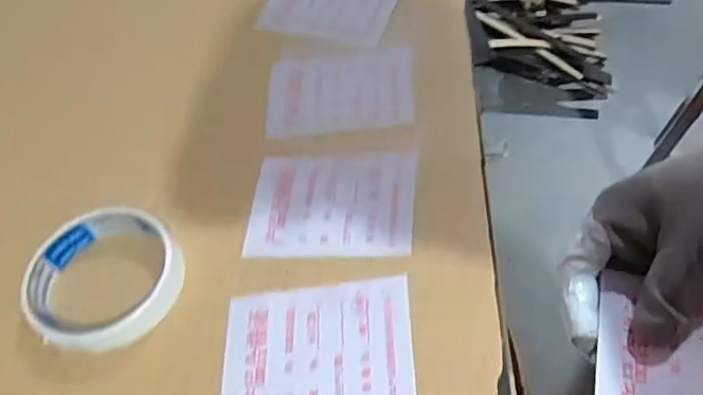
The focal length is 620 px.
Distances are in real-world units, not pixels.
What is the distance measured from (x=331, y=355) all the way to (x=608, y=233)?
0.17 m

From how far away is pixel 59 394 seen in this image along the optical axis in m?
0.38

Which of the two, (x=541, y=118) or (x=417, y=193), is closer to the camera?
(x=417, y=193)

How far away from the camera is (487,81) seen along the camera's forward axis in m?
1.56

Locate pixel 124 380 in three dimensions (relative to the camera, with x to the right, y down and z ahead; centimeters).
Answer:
(-12.6, 10.4, 37.8)

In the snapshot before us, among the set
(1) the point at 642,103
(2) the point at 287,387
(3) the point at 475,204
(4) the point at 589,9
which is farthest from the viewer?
(4) the point at 589,9

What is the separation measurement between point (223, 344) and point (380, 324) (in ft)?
0.31

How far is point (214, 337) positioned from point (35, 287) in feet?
0.36

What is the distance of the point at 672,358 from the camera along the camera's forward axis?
0.27m

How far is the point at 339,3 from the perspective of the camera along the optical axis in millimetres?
524

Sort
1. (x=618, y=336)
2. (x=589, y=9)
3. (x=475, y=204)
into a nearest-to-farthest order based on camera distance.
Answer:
1. (x=618, y=336)
2. (x=475, y=204)
3. (x=589, y=9)

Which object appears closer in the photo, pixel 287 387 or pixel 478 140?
pixel 287 387

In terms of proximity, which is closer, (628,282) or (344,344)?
(628,282)

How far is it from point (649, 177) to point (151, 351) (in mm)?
298

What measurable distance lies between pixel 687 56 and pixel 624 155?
35.5 centimetres

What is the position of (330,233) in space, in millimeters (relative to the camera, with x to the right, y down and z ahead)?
(-12, 23, 399)

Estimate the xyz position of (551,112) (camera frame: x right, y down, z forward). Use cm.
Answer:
(50.1, -21.4, 150.0)

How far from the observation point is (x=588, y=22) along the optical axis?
164.0 centimetres

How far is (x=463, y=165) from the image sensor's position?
418 millimetres

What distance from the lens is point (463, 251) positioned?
14.59 inches

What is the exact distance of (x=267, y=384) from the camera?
34.9 cm

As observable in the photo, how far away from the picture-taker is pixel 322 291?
37.4 cm

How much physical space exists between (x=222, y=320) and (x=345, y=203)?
4.04 inches
